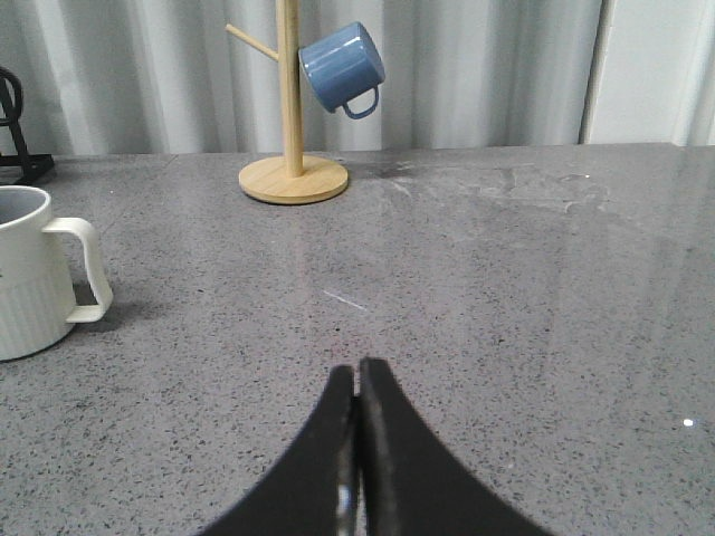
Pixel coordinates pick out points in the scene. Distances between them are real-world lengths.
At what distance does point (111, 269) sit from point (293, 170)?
0.23m

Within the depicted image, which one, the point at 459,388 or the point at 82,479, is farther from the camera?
the point at 459,388

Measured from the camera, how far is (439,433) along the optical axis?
1.005 ft

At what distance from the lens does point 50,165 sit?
2.279 feet

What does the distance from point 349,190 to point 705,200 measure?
379mm

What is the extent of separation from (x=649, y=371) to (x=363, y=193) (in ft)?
1.16

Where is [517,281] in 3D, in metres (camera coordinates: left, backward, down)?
(-0.133, -0.448, 0.022)

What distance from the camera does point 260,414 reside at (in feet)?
1.05

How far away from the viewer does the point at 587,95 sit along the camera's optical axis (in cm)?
74.6

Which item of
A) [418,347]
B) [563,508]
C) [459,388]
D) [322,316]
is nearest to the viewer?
[563,508]

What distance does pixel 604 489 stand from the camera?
0.27 metres

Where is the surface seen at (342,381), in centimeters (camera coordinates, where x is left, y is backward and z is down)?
(0.2, -10.3, 2.4)

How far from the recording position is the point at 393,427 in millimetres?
86

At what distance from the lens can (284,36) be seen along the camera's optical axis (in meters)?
0.55

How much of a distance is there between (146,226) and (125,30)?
0.991ft

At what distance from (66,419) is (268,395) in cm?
11.6

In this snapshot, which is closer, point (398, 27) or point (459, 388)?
point (459, 388)

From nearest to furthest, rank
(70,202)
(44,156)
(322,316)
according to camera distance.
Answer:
(322,316)
(70,202)
(44,156)

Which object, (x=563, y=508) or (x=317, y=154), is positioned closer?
(x=563, y=508)

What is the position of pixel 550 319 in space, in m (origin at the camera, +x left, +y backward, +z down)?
(-0.142, -0.400, 0.047)

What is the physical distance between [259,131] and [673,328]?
55.5 centimetres

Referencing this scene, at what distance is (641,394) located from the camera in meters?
0.33

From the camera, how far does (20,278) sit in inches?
13.73
